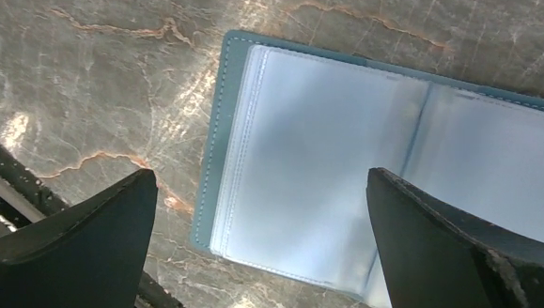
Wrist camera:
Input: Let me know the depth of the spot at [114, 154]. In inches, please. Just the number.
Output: 7.8
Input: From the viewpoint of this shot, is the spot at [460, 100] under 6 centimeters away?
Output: No
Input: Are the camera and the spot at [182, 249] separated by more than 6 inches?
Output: Yes
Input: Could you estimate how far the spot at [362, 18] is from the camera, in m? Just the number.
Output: 0.156
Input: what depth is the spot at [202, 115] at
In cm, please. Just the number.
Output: 18.1
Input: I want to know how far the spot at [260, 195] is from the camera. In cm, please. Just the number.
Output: 17.4
